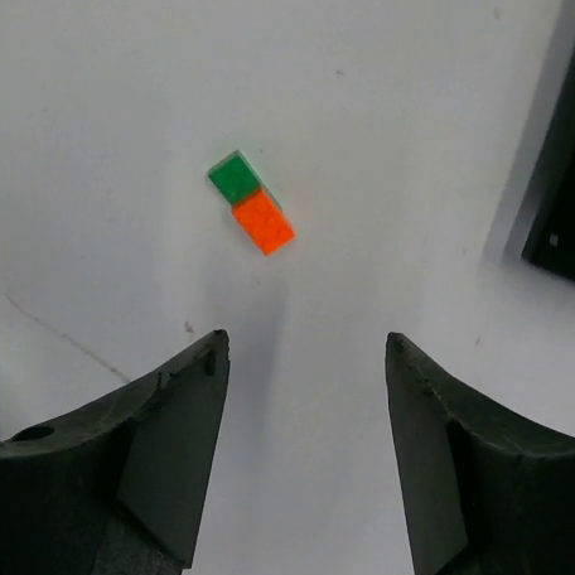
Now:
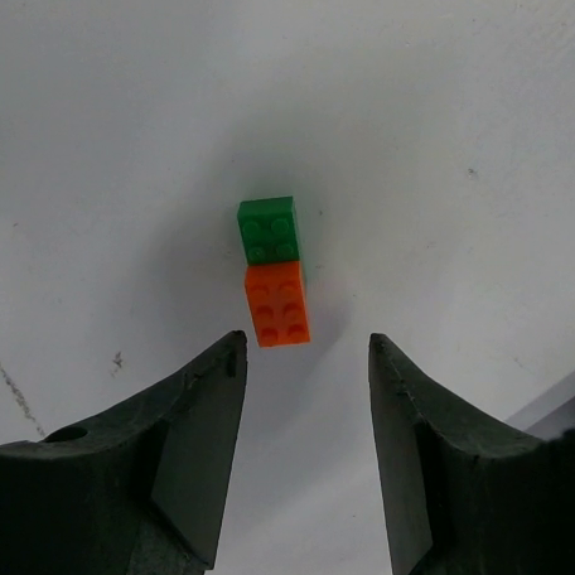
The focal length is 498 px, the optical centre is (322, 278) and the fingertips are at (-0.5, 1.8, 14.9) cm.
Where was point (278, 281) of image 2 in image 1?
[254, 206]
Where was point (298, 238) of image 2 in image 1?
[254, 173]
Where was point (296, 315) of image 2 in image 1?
[276, 220]
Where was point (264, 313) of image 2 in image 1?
[256, 230]
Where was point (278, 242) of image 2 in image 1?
[242, 180]
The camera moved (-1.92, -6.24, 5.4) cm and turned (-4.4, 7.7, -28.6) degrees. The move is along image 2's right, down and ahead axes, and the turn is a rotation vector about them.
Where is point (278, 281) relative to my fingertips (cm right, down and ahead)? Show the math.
In image 1: (254, 206)
Lens distortion: small
Without the rotation = (254, 206) rotated by (4.4, -7.7, 28.6) degrees = (240, 124)
Parallax in y = 124 − 281 = -157 px
Pixels from centre = 124 − 278 = -154 px
Depth = (focal length × move down − pixels from centre × move ahead) ÷ parallax = (498 × (-6.24) − (-154) × 5.4) ÷ (-157) = (-3107.52 − (-831.6)) ÷ (-157) = -2275.92 ÷ (-157) = 14.5 cm
Right of the camera = (x − centre x) × depth ÷ focal length = (278 − 322) × 14.5 ÷ 498 = -1.3 cm
Down from the camera = (y − centre y) × depth ÷ focal length = (281 − 278) × 14.5 ÷ 498 = 0.1 cm
From the fingertips = (right, down, depth) − fingertips = (-1.3, 0.1, 14.5) − (-0.5, 1.8, 14.9) = (-0.8, -1.7, -0.4) cm
Is that point where the fingertips would close? maybe
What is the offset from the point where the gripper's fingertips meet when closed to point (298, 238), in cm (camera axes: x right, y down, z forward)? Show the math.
In image 1: (254, 173)
Lens distortion: small
Without the rotation = (254, 173) rotated by (4.4, -7.7, 28.6) degrees = (256, 94)
Parallax in y = 94 − 238 = -144 px
Pixels from centre = 94 − 278 = -184 px
Depth = (focal length × move down − pixels from centre × move ahead) ÷ parallax = (498 × (-6.24) − (-184) × 5.4) ÷ (-144) = (-3107.52 − (-993.6)) ÷ (-144) = -2113.92 ÷ (-144) = 14.7 cm
Right of the camera = (x − centre x) × depth ÷ focal length = (298 − 322) × 14.7 ÷ 498 = -0.7 cm
Down from the camera = (y − centre y) × depth ÷ focal length = (238 − 278) × 14.7 ÷ 498 = -1.2 cm
From the fingertips = (right, down, depth) − fingertips = (-0.7, -1.2, 14.7) − (-0.5, 1.8, 14.9) = (-0.2, -3.0, -0.2) cm
Is that point where the fingertips would close? no
